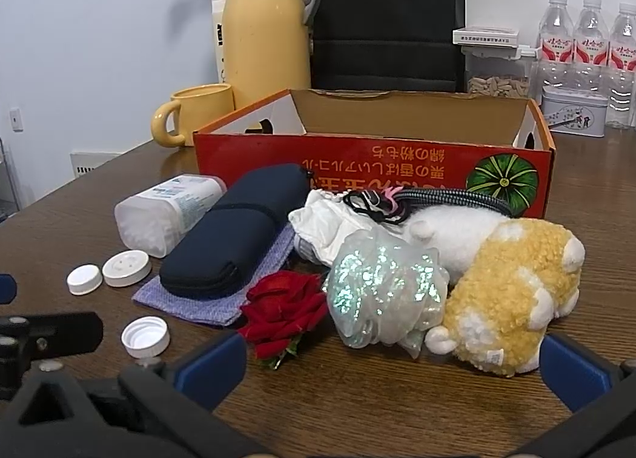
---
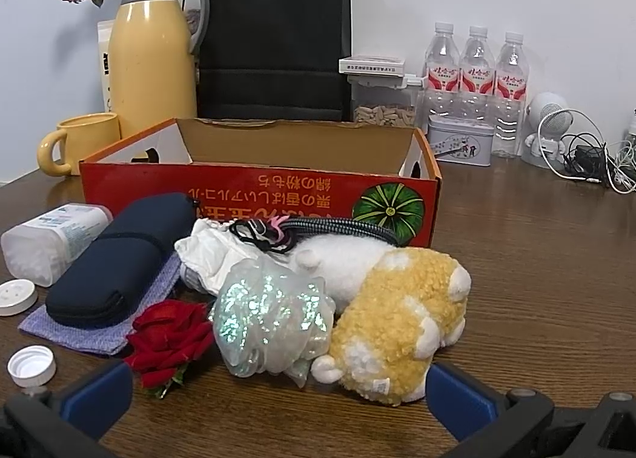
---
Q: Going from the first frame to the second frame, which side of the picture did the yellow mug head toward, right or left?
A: left
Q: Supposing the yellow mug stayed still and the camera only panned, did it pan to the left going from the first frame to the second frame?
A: no
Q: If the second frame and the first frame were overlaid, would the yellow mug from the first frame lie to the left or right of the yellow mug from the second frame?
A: right
